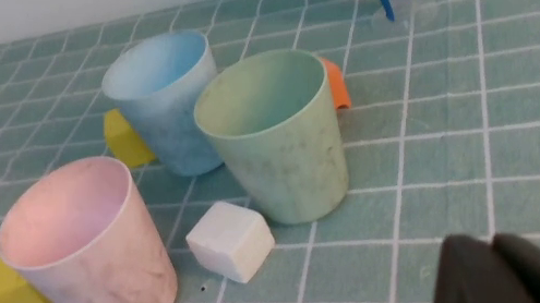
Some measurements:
Question: What does the green cup seen at [266, 113] measure across (m)? Format: JSON
Answer: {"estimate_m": 0.070}

Question: How far are the green cup seen at [266, 113] and the light blue cup seen at [165, 91] from each other (m)? Format: JSON
Answer: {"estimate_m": 0.067}

Question: How long is the green cup seen at [266, 113] in reality (m)? Format: JSON
Answer: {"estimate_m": 0.105}

